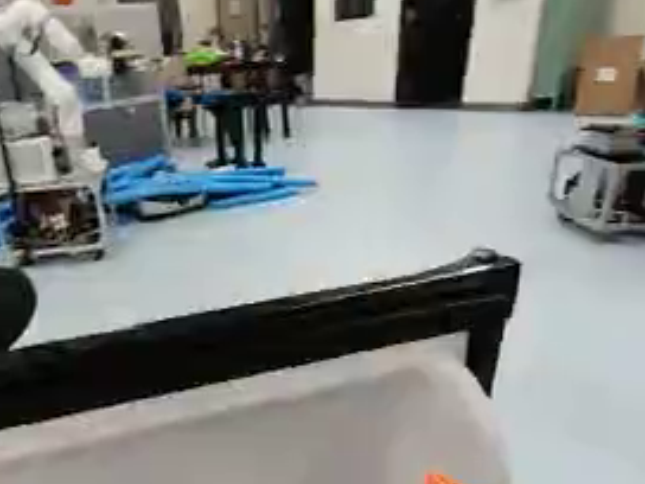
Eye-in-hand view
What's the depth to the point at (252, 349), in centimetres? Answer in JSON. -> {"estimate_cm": 29.0}
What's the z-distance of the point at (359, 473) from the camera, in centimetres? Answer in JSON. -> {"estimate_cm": 33.1}
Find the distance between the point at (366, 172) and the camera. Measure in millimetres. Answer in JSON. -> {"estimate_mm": 4564}
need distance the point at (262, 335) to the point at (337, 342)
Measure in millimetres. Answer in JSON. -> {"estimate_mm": 46}
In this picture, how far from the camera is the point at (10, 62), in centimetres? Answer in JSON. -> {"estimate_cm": 302.0}
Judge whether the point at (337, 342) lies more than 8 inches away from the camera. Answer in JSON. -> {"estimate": true}
